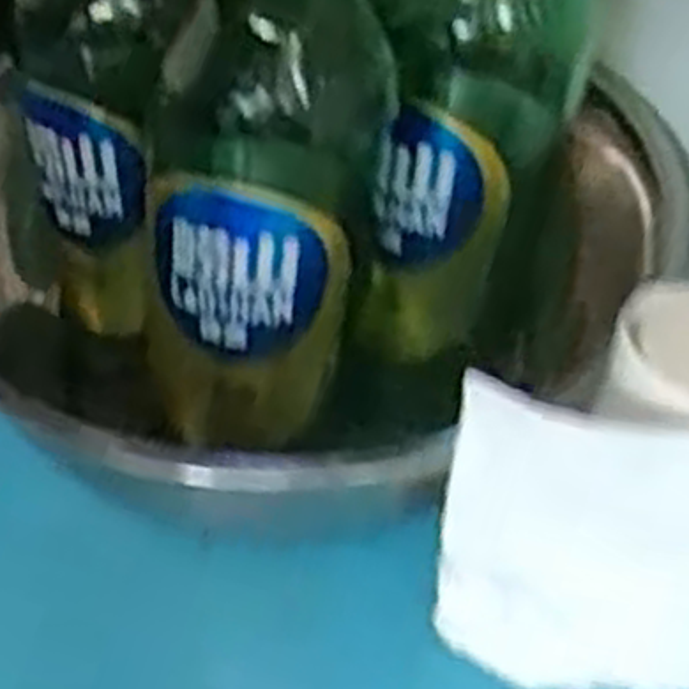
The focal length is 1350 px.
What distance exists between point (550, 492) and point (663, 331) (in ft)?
0.168

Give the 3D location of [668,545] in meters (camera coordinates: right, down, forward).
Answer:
(0.086, 0.053, 0.362)

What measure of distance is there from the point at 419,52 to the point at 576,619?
18.0 centimetres

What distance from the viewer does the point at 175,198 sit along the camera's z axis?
0.360 m

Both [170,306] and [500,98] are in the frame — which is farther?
[500,98]

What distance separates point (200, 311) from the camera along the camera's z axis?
0.380 m

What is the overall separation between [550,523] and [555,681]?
2.64 inches

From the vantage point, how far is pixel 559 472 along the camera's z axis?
34.8 cm

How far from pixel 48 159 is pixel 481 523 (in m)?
0.174

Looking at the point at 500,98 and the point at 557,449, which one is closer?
the point at 557,449

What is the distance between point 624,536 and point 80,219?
0.630 ft

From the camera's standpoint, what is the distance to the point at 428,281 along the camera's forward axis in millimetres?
406

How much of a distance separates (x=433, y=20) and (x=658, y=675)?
199 millimetres

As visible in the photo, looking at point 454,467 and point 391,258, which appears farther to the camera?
point 391,258

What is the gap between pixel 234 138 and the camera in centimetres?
38.6

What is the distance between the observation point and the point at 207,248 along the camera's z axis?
1.199 ft

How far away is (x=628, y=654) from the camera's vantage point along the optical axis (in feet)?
1.300

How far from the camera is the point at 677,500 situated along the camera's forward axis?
348 millimetres

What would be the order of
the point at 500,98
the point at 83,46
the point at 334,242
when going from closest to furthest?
the point at 334,242, the point at 83,46, the point at 500,98

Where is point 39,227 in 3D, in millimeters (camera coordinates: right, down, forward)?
(-100, -38, 437)

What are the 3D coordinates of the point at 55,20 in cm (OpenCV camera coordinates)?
(-8.5, -9.5, 39.6)

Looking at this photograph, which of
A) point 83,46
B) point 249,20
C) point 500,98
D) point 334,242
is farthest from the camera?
point 500,98

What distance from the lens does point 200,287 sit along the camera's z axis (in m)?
0.375
